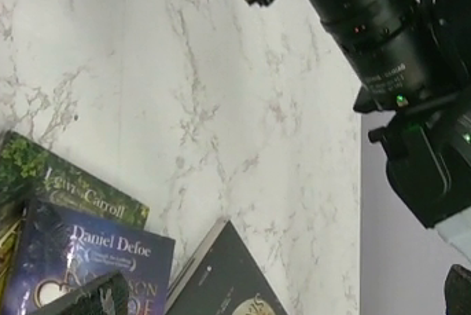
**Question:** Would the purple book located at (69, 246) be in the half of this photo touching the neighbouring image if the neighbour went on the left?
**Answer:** Yes.

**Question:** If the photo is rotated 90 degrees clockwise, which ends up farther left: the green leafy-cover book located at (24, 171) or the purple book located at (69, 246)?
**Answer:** The purple book.

